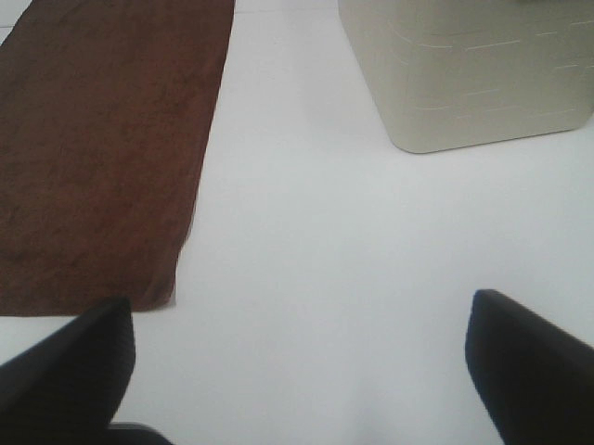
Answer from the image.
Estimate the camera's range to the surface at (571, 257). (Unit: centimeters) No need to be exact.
40

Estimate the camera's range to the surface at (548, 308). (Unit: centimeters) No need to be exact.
37

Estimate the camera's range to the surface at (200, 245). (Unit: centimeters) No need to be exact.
43

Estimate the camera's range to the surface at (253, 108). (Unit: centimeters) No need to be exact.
55

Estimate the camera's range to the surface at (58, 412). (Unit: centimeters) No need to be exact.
9

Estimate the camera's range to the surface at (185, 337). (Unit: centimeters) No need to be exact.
37

